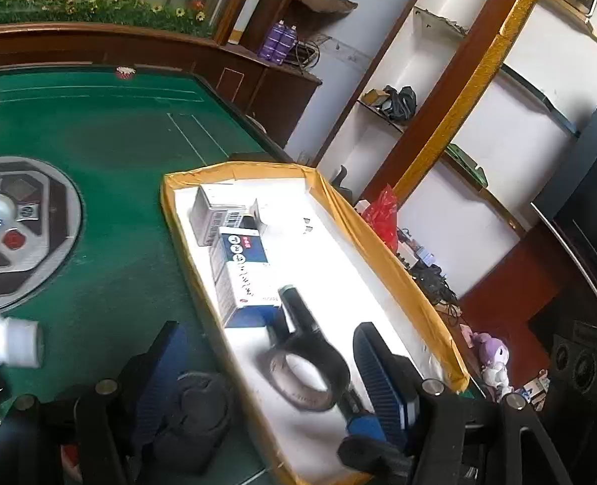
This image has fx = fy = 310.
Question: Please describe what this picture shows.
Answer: The picture shows a gripper above a green table holding a shallow, white-lined box that contains small cartons and a roll of black tape, with shelves and assorted items in the background.

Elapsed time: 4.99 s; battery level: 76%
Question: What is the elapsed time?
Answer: 4.99 s

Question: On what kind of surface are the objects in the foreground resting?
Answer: A green table.

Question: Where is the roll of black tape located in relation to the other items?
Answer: The roll of black tape is inside the shallow box with a white interior, near the small cartons.

Question: Measure the green felt table near 82,215 to the surface at 24,337, straight line.
Answer: approx. 13.2 centimeters

Question: checking depth order, the surface at 24,337 or the surface at 272,471 nearer the camera?
Answer: the surface at 24,337

Question: I'd like to know which is nearer the camera: the white tray near 378,250 or the green felt table near 82,215.
Answer: the green felt table

